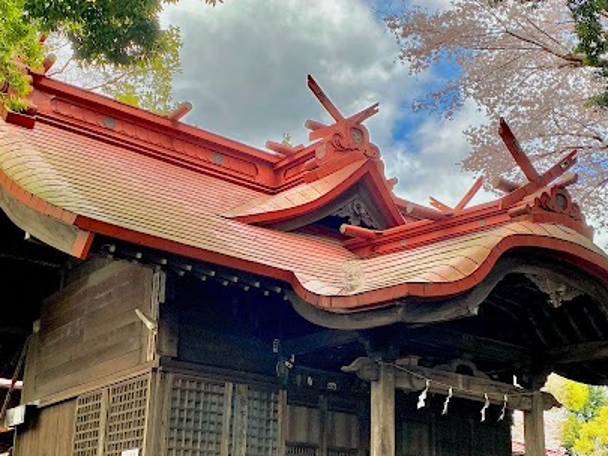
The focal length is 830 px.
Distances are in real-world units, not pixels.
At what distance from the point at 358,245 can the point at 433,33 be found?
15.6ft

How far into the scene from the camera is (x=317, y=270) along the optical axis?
30.1 feet

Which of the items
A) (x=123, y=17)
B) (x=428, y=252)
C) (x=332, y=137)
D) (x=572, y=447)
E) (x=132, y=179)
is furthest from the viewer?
(x=572, y=447)

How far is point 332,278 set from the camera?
29.3ft

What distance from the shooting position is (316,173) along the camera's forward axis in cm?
1236

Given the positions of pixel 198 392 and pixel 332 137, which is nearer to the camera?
pixel 198 392

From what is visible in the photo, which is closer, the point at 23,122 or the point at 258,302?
the point at 258,302

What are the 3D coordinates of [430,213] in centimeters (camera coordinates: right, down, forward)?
(218, -23, 1438)

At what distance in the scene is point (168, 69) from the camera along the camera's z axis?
2404 cm

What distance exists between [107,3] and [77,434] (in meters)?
5.40

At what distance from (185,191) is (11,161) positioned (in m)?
2.52

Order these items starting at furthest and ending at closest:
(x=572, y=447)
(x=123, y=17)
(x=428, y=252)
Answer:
(x=572, y=447) → (x=428, y=252) → (x=123, y=17)

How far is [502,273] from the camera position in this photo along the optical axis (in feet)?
27.4

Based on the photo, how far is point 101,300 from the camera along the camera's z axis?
10504 mm

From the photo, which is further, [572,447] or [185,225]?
[572,447]

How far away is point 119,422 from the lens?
30.6ft

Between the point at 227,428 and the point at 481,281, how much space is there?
3263 millimetres

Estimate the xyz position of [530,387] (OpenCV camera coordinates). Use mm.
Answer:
(2941, 2074, 10576)

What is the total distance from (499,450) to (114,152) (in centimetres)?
691

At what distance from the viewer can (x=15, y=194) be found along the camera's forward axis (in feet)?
29.0

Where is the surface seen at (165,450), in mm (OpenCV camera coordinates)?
(-1450, 2342, 8604)

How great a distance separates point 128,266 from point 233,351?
1735 millimetres

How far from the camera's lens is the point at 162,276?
8.96m
